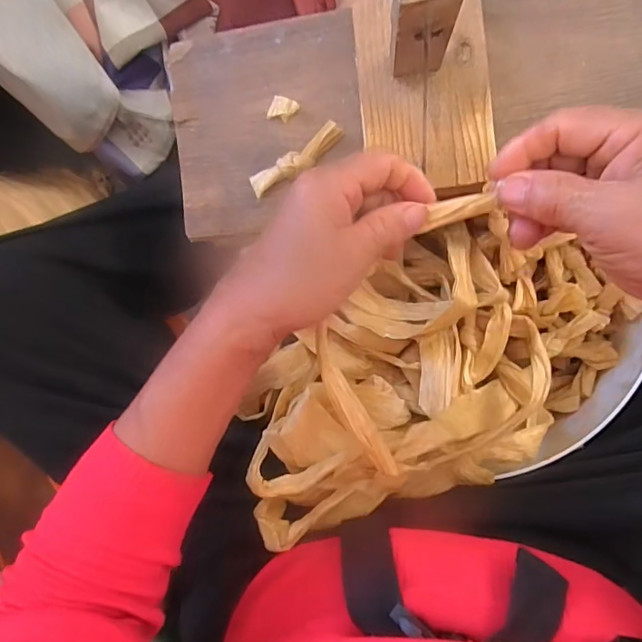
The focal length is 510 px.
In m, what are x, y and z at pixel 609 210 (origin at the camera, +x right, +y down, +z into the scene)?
(0.130, -0.050, 0.228)

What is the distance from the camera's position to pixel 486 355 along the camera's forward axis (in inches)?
15.22

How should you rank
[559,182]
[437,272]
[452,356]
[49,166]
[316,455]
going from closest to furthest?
[559,182]
[316,455]
[452,356]
[437,272]
[49,166]

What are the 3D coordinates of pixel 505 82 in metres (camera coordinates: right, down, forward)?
(0.133, -0.172, 0.364)

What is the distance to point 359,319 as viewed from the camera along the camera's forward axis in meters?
0.387

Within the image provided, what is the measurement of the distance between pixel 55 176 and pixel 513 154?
664 mm

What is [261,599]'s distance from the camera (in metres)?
0.330

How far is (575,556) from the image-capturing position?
1.201 feet

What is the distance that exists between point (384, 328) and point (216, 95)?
222mm

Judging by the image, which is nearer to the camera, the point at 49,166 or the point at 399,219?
the point at 399,219

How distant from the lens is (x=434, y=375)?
1.229 ft

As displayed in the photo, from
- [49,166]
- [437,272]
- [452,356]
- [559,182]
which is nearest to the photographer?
[559,182]

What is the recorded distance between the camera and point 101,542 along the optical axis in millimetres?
252

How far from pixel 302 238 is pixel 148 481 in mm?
147

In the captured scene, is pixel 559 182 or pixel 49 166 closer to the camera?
pixel 559 182

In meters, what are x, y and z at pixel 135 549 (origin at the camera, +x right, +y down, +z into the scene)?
(-0.096, 0.118, 0.262)

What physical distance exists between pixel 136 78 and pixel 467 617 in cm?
62.7

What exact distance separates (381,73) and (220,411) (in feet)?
0.837

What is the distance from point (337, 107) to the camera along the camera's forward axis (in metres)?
0.379

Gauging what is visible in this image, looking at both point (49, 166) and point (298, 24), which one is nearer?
point (298, 24)

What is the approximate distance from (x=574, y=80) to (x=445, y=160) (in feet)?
0.368

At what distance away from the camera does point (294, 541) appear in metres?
0.346

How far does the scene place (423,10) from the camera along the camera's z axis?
257 millimetres
